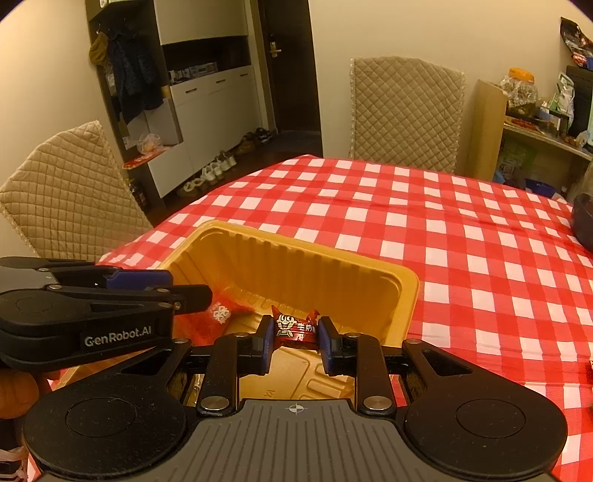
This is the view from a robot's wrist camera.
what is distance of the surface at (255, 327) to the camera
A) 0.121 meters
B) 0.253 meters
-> B) 0.253 meters
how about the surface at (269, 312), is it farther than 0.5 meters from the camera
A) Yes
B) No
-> B) No
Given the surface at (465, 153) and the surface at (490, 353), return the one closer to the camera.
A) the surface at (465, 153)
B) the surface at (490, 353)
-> B) the surface at (490, 353)
